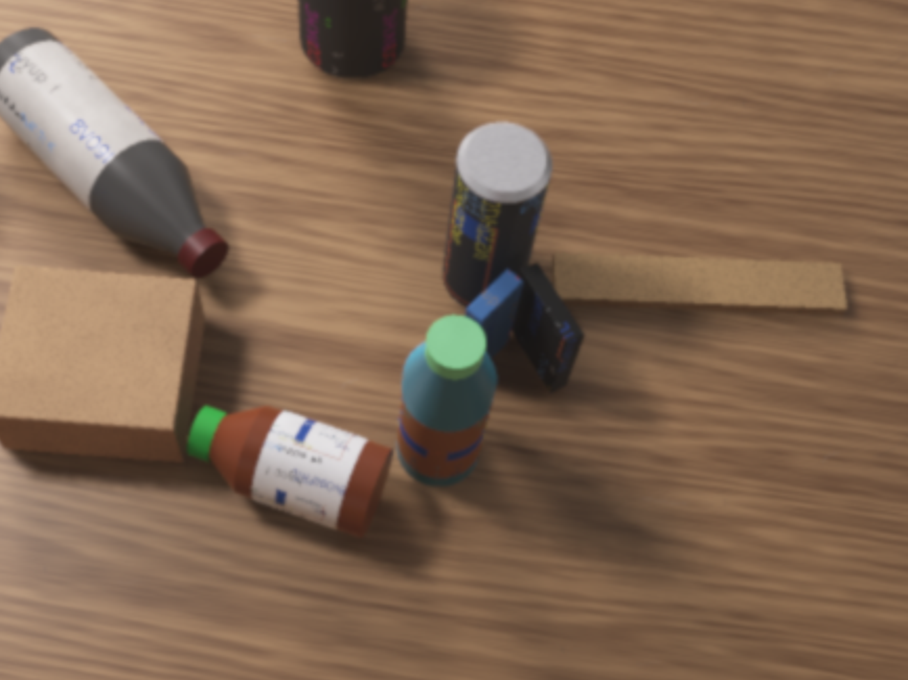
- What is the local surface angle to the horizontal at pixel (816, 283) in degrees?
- 0°
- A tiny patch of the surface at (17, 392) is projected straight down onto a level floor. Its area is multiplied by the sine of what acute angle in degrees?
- 90°
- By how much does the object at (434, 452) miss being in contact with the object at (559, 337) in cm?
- 5 centimetres
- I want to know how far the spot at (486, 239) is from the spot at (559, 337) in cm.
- 7 centimetres
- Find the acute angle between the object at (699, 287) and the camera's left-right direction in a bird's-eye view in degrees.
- 0°
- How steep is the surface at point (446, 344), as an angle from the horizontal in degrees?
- 0°
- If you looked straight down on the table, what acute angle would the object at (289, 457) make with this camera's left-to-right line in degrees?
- 19°
